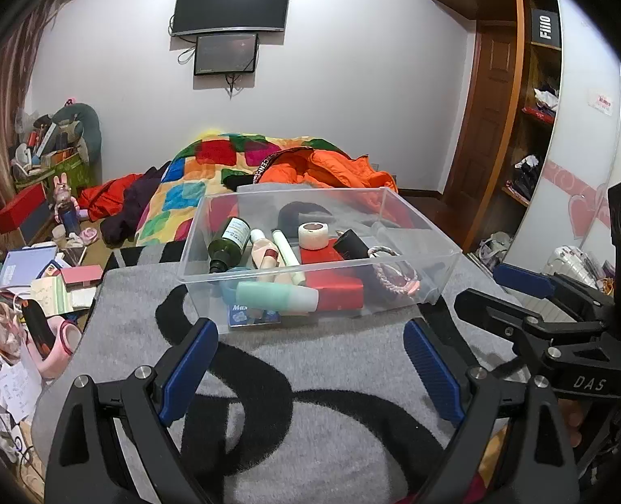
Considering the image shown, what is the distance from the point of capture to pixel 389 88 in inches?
63.46

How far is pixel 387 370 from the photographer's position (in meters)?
0.188

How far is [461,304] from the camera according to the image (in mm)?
120

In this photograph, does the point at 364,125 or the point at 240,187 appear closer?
the point at 240,187

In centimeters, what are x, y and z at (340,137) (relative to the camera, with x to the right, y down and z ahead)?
(23.1, -89.4, 180.0)

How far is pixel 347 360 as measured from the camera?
0.648ft

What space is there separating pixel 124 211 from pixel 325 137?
1.515 m

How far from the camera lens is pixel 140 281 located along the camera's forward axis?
0.802 ft

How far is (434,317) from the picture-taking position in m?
0.245

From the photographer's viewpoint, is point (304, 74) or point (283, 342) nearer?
point (283, 342)

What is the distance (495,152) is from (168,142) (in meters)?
2.560

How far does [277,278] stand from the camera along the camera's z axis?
184mm

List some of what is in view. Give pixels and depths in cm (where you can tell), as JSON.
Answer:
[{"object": "orange jacket", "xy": [331, 165], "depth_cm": 57.7}, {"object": "mint tube", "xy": [271, 297], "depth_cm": 19.5}, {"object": "wardrobe", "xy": [530, 112]}, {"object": "red box", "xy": [338, 289], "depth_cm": 20.7}, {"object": "braided cord", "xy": [394, 274]}, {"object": "dark green bottle", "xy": [230, 240], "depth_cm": 26.7}]

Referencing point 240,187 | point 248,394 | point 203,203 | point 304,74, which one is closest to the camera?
point 248,394

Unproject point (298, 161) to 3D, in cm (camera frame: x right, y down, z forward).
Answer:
(-3.1, -23.7, 61.9)

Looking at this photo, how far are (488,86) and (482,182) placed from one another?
36.26 inches

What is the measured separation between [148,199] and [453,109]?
253.7cm

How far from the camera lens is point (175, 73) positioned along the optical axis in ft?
3.768
